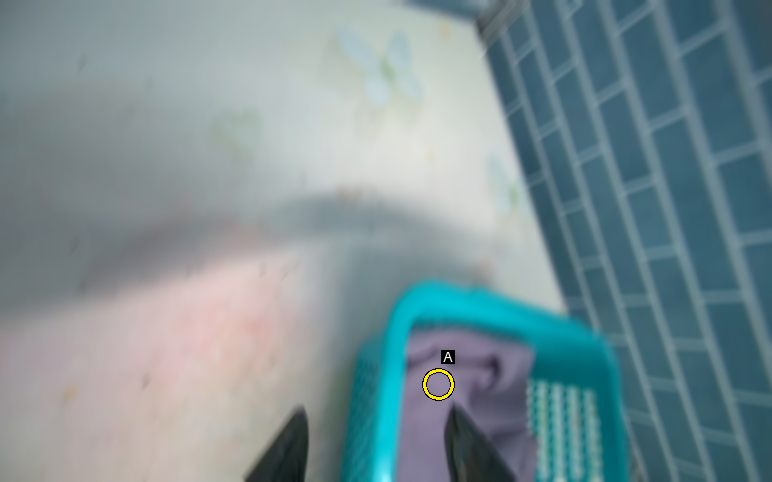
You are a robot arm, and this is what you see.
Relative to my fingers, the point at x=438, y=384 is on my right.
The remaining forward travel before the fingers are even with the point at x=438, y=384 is 9 centimetres.
